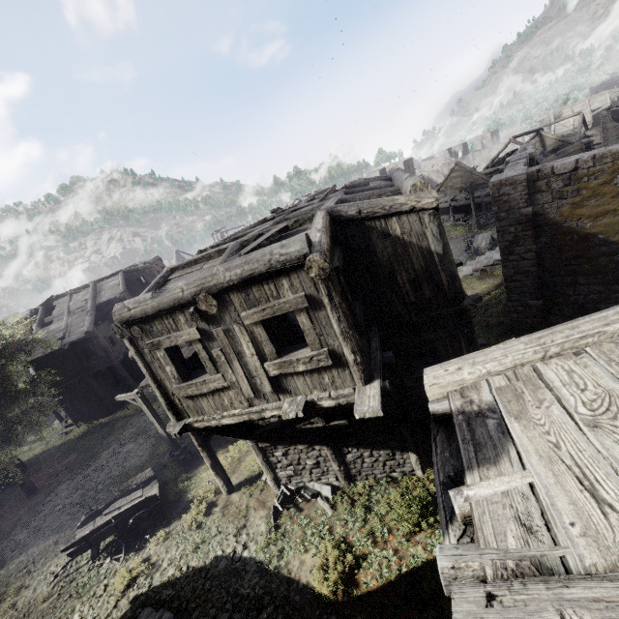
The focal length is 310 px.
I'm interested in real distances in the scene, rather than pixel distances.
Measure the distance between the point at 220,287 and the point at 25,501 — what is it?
2219 cm

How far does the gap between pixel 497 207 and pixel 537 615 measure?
589 inches

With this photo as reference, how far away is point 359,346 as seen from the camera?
5.74m

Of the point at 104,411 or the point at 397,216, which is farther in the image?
the point at 104,411

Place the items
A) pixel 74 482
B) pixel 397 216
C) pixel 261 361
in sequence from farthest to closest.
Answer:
pixel 74 482, pixel 397 216, pixel 261 361

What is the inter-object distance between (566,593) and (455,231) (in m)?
37.3

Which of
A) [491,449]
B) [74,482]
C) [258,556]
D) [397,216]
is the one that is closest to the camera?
[491,449]

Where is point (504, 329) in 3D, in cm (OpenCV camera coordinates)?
(1021, 104, 1622)

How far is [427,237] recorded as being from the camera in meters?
6.91

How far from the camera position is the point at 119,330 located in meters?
6.51

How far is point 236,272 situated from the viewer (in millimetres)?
5512

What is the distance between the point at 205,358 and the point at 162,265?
2785 centimetres

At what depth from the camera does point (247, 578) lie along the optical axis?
8.45 metres

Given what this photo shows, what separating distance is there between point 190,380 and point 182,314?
1615mm

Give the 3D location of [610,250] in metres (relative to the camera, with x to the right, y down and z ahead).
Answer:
(11.77, -2.32, 12.09)

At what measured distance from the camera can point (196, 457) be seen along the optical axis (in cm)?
1488

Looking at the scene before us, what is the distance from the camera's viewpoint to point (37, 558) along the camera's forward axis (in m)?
12.8

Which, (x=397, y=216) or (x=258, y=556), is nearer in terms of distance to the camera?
(x=397, y=216)

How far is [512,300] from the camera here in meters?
14.8

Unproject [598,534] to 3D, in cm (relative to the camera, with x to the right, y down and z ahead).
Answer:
(152, 118, 163)

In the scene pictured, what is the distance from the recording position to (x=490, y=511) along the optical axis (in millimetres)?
2059

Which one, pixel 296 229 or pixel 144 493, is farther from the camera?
pixel 144 493

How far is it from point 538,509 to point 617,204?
14.6 metres
